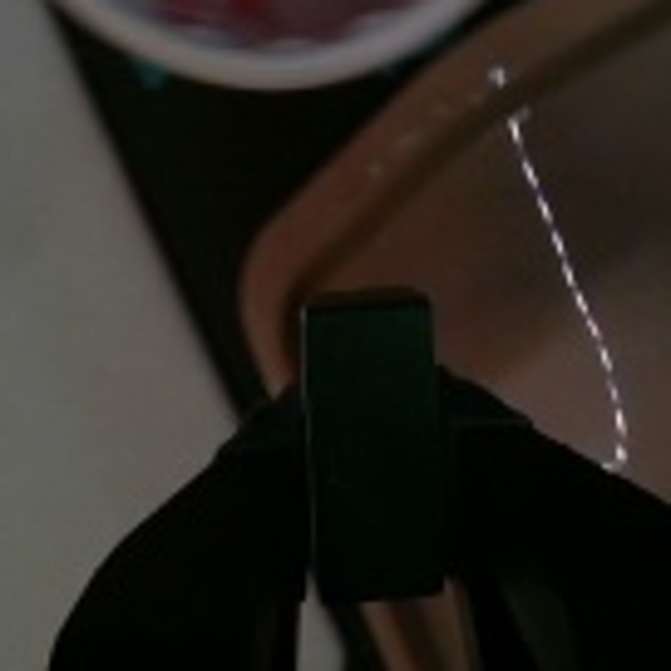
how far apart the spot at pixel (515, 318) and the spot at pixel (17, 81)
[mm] about 145 millimetres
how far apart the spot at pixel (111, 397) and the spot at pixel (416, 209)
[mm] about 94 millimetres
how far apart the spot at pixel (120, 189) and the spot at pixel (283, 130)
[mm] about 47 millimetres
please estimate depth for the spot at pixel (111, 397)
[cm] about 21.7 centimetres
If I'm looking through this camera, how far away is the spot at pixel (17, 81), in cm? about 20.9 centimetres
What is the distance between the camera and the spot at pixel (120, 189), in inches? about 8.3 inches
